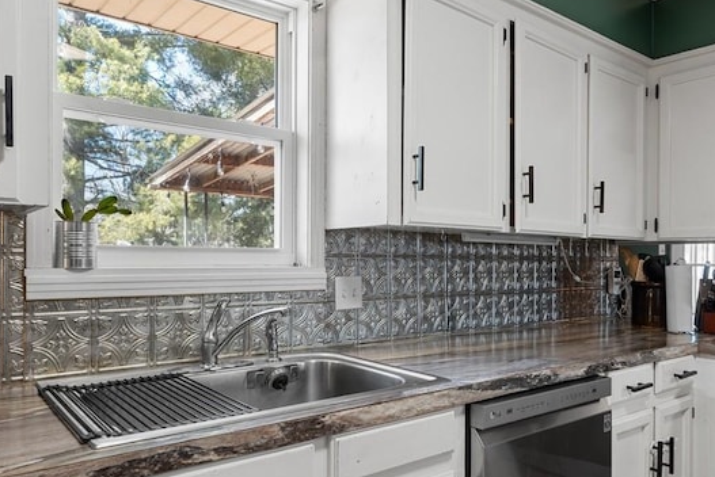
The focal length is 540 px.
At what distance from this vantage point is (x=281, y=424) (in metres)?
1.07

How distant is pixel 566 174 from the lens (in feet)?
7.77

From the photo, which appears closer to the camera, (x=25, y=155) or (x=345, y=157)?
(x=25, y=155)

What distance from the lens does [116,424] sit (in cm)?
103

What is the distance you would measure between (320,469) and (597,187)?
1.94 m

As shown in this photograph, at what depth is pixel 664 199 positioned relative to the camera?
111 inches

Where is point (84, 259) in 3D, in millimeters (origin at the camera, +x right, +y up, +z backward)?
(-730, -56, -1410)

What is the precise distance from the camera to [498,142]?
2.09 metres

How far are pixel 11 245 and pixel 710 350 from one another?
249 cm

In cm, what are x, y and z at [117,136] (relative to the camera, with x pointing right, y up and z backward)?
(-74, 32, -165)

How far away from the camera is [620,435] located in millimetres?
1917

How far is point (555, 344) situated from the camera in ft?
6.84

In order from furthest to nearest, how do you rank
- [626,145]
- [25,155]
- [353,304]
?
[626,145] > [353,304] > [25,155]

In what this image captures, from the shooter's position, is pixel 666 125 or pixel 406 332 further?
pixel 666 125

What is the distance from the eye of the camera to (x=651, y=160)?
2874 millimetres

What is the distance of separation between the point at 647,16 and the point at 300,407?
3.03 m

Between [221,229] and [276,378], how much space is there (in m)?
0.56

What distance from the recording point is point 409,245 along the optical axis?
2.21m

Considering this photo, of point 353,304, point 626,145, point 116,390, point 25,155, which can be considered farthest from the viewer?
point 626,145

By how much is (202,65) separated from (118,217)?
2.01ft

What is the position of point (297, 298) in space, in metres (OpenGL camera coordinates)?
(-0.21, -0.21, -1.89)

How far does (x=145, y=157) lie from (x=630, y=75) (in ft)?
7.66

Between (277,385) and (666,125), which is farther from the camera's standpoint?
(666,125)
